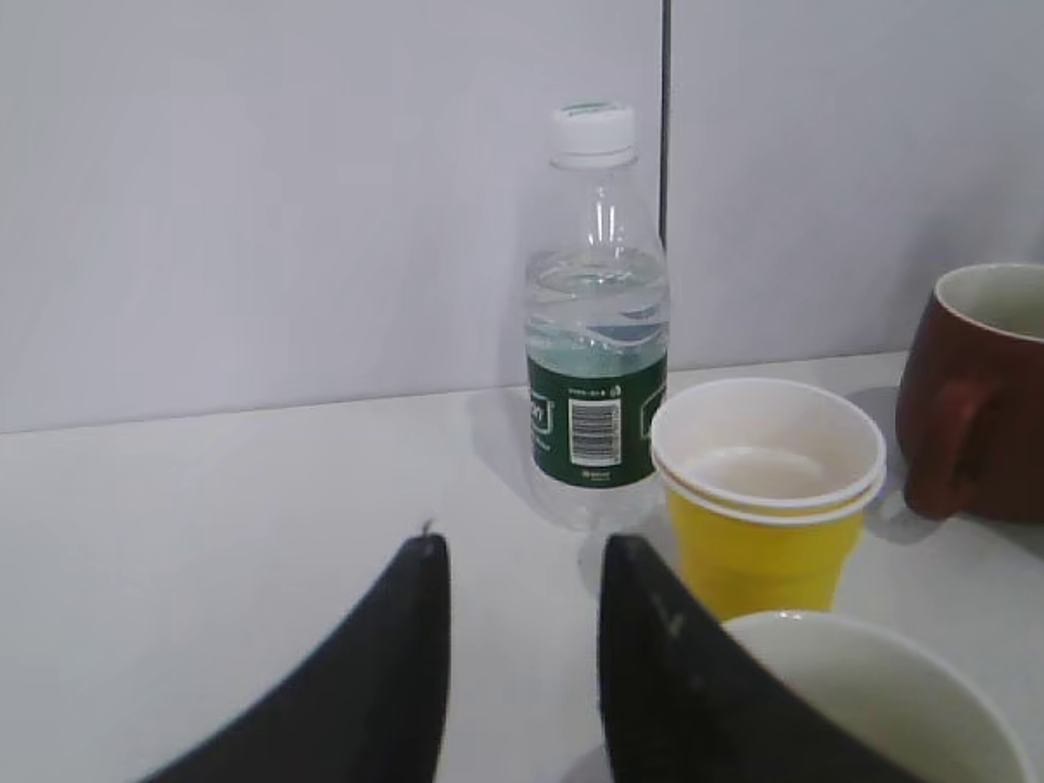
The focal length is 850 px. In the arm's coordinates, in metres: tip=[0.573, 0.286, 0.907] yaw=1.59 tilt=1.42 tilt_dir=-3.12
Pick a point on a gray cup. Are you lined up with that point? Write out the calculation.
Gray cup: at (884, 712)
Where the gripper would land if it went straight down: below the image
Error right in the image: about 0.083 m
Error up in the image: about 0.049 m
Image right, in the arm's axes = (cos(yaw), sin(yaw)) = (cos(1.59), sin(1.59)) = (-0.019, 1.000)
Image up, in the arm's axes = (-sin(yaw), cos(yaw)) = (-1.000, -0.019)
Move = error right * image right + error up * image up = 0.083 * (-0.019, 1.000) + 0.049 * (-1.000, -0.019) = (-0.051, 0.082) m
New position = tip + move = (0.573, 0.286) + (-0.051, 0.082) = (0.522, 0.368) m
Length of the move = sqrt((-0.051)^2 + 0.082^2) = 0.097 m
Lined up (within 0.02 m)? 0.097 >= 0.02, so no
